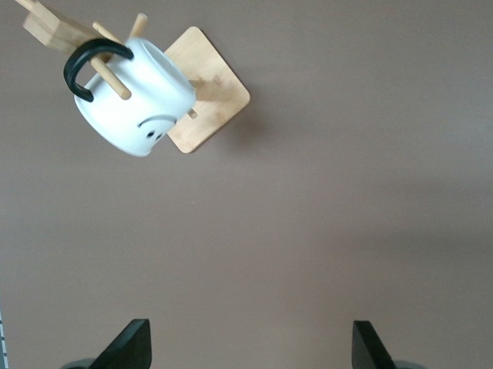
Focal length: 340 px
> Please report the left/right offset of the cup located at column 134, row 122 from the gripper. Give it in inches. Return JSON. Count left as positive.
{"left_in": 4.9}
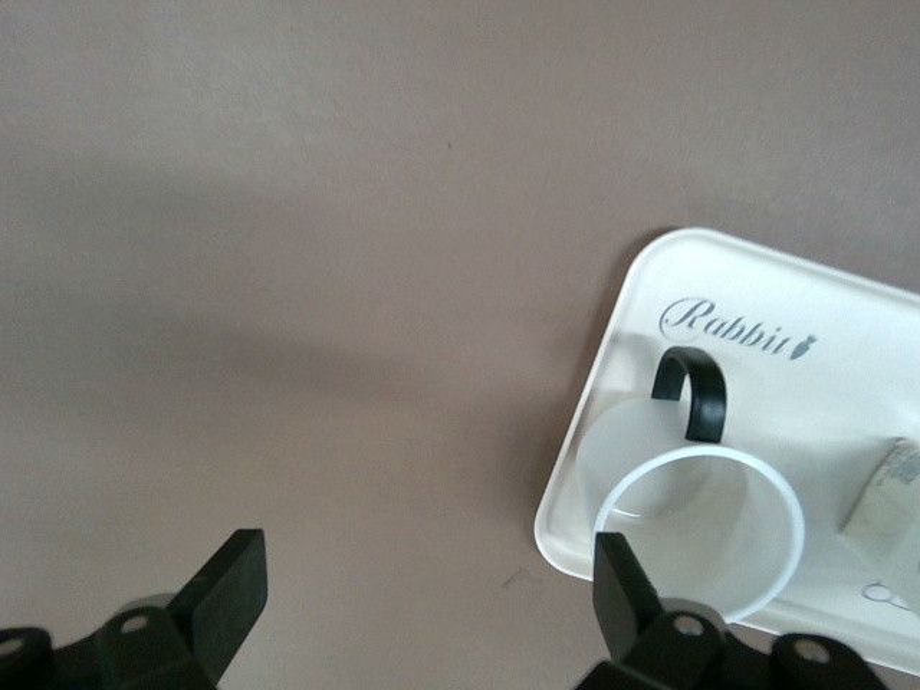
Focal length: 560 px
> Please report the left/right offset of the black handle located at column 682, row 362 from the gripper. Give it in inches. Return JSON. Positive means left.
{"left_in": -4.5}
